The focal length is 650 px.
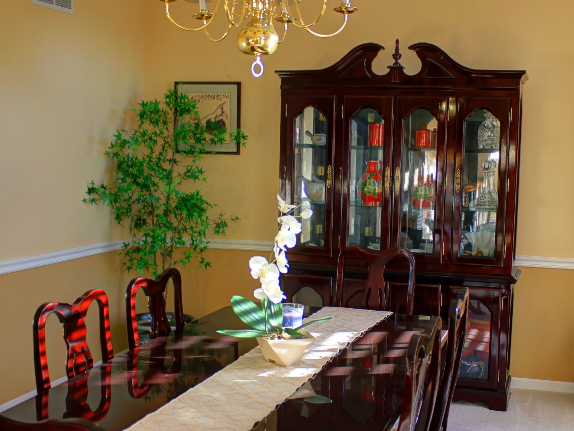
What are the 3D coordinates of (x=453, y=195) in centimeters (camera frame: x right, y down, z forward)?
(96, -12, 370)

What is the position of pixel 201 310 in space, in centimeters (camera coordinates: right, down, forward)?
(-62, 69, 474)

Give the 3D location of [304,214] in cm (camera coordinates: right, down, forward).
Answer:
(6, 0, 212)

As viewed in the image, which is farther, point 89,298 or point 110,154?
point 110,154

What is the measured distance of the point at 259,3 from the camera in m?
2.29

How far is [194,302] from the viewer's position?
4.74 metres

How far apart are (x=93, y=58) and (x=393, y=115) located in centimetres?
193

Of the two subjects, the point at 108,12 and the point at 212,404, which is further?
the point at 108,12

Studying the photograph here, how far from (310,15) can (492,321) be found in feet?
7.53

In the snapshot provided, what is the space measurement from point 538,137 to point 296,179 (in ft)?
5.02

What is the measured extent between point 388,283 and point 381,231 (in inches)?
12.1

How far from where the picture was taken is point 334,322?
2.86 m

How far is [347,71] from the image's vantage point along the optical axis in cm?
383

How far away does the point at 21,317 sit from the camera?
3.70m

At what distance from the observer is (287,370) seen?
2187 mm

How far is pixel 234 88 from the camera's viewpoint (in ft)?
14.7

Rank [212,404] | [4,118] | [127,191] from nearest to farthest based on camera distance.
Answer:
1. [212,404]
2. [4,118]
3. [127,191]

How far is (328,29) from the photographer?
4.32m

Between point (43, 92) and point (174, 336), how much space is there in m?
1.91

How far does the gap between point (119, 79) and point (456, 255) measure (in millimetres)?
2506

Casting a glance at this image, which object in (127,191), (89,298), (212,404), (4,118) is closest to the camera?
(212,404)

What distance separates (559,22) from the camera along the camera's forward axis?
3.89 m

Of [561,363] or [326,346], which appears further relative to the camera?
[561,363]
